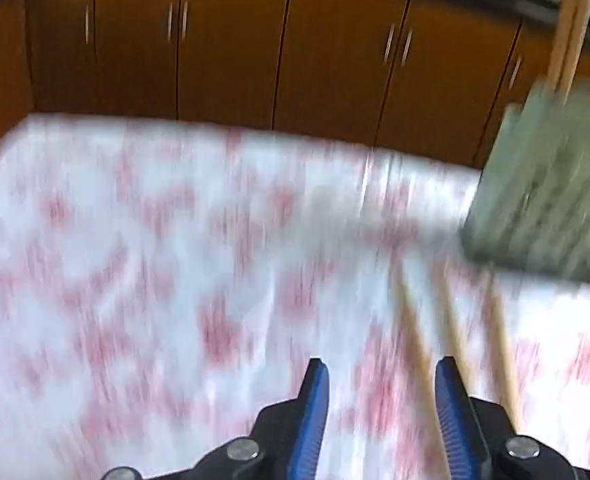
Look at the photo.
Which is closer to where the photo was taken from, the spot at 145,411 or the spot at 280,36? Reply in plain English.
The spot at 145,411.
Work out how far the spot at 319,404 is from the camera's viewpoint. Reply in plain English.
The camera is 101 millimeters from the spot at 319,404.
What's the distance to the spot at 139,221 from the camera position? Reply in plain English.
Depth: 294 millimeters.
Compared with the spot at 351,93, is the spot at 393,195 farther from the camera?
No
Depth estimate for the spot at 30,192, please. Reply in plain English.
314 millimeters.
